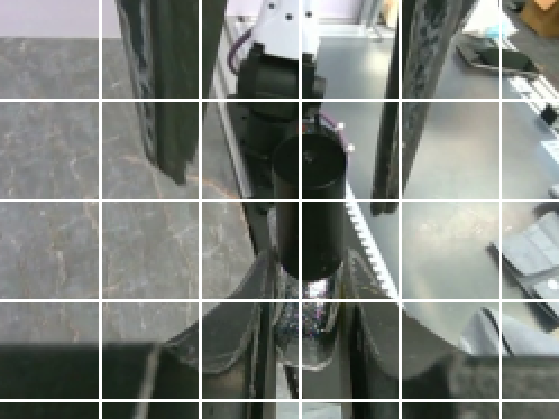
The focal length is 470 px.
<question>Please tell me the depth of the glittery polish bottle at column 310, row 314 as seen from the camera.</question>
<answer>11.0 cm</answer>
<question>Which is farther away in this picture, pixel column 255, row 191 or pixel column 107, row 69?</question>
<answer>pixel column 107, row 69</answer>
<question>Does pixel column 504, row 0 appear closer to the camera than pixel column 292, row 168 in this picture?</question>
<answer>nope</answer>
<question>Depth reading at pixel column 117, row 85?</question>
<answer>61.7 cm</answer>
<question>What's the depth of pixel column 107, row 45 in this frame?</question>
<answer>67.0 cm</answer>
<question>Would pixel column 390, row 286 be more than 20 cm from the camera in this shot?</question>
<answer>yep</answer>
